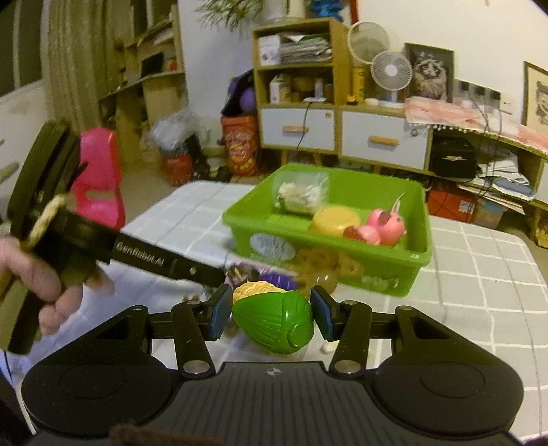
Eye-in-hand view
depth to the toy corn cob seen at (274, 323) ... 0.118 m
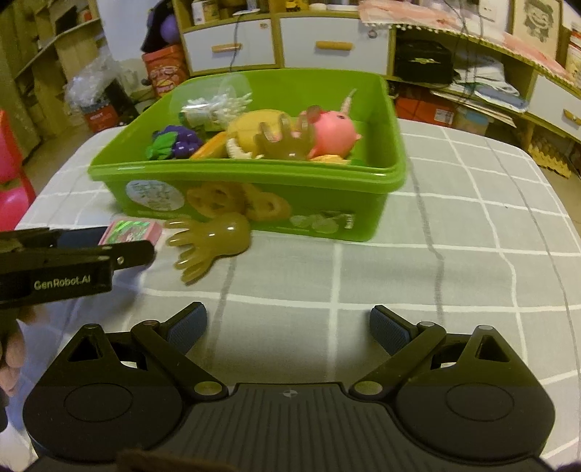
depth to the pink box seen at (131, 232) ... 0.199 m
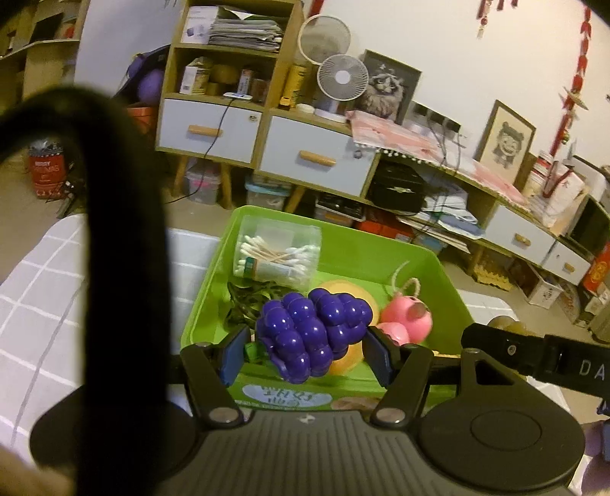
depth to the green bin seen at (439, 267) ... 0.317 m
